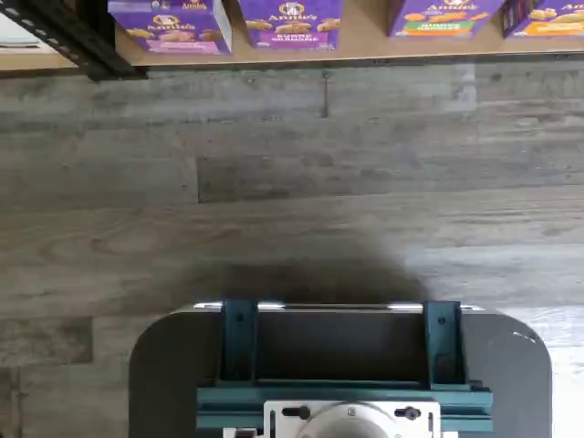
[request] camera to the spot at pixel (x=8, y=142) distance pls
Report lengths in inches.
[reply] about 39.5 inches
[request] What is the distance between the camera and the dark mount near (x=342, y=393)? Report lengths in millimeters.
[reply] about 586 millimeters
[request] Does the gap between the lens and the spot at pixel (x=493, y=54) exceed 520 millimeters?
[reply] yep
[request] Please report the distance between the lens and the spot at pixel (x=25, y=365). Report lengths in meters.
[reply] about 0.998 meters
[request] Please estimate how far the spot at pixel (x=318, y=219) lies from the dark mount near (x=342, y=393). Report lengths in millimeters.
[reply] about 442 millimeters
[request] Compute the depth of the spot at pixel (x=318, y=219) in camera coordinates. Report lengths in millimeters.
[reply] about 984 millimeters
